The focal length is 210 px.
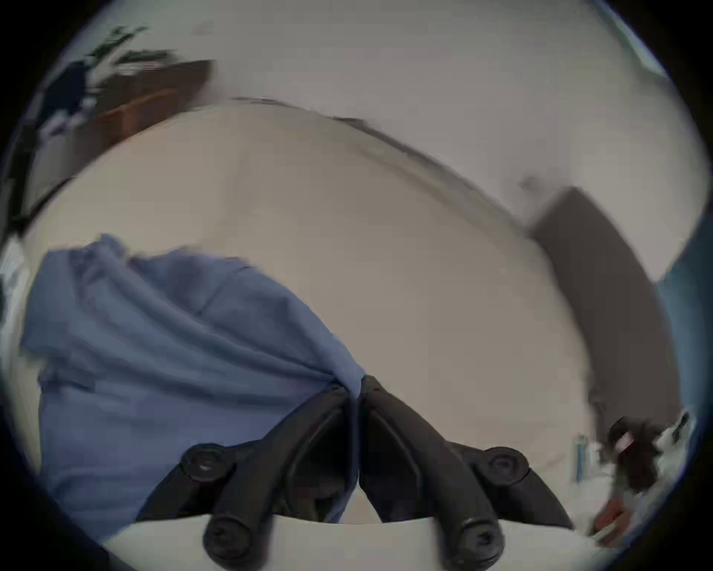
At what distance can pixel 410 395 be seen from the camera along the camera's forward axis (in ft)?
0.696

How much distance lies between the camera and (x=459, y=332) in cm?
29.2

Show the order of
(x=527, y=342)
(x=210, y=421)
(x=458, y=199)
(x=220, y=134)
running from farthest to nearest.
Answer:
(x=458, y=199), (x=220, y=134), (x=527, y=342), (x=210, y=421)

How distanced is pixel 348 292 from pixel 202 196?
29.3cm

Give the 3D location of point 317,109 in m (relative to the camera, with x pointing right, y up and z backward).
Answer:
(-0.201, 0.900, -0.813)

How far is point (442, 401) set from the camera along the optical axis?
8.64 inches

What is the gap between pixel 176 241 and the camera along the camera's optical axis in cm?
21.1

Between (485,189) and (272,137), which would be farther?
(485,189)

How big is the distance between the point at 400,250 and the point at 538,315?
45.4 centimetres

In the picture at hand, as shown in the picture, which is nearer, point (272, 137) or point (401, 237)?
point (401, 237)

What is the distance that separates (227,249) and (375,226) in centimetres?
24.3

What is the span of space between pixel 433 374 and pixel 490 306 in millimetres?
217

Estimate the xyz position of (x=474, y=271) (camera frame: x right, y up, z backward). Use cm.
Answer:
(25.0, 3.1, -40.4)

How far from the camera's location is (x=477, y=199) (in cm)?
75.5

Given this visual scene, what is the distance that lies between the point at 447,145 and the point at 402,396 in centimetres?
116.9

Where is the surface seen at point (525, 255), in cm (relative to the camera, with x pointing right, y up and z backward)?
(64.5, 12.0, -63.8)

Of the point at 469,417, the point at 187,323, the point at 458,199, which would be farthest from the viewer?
the point at 458,199

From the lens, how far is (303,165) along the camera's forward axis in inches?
16.44

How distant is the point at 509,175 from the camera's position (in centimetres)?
90.5

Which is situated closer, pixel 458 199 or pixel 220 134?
pixel 220 134

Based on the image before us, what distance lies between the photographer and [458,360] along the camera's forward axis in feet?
0.860

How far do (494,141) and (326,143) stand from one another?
914 millimetres

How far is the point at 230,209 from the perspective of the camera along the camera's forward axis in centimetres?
27.3
